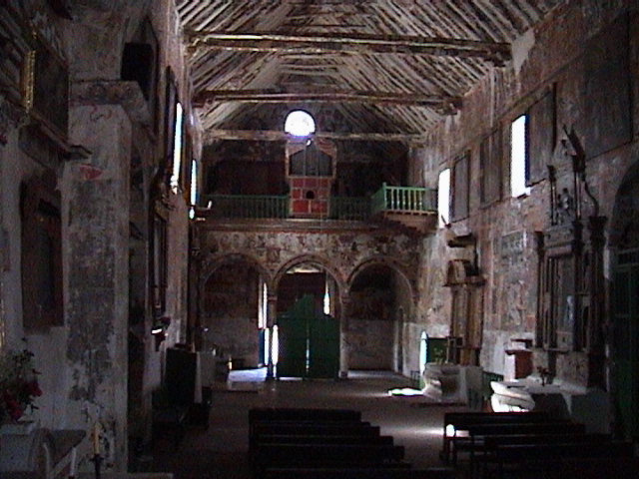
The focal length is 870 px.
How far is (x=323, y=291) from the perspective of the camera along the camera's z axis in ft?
118

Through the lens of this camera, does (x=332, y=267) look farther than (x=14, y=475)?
Yes

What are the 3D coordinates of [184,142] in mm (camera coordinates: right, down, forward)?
(-3347, -2409, 21516)

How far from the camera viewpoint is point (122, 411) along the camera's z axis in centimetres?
995

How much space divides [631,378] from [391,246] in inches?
663

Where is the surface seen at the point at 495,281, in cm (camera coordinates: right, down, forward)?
(416, 100, 2055)

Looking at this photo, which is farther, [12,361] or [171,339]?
[171,339]

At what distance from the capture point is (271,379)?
89.3 feet

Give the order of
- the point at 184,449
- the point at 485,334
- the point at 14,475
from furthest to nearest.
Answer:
1. the point at 485,334
2. the point at 184,449
3. the point at 14,475

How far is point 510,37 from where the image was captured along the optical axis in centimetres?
1970

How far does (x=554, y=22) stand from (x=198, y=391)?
1004cm

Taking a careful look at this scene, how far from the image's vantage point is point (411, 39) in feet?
64.7

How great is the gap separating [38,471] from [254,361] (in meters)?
27.2

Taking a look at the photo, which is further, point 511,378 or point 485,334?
point 485,334

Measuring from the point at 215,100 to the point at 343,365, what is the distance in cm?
1025

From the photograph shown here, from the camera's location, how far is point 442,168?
87.4ft

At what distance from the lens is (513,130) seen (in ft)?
64.8

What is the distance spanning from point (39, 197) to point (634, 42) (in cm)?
962

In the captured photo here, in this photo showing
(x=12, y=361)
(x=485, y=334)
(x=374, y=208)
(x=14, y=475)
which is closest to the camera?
(x=14, y=475)

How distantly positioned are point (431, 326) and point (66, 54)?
19255 mm

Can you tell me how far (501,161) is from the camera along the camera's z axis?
20.5 metres

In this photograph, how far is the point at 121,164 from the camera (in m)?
10.0

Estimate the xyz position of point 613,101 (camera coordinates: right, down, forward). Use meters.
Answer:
(4.79, -2.25, 14.17)
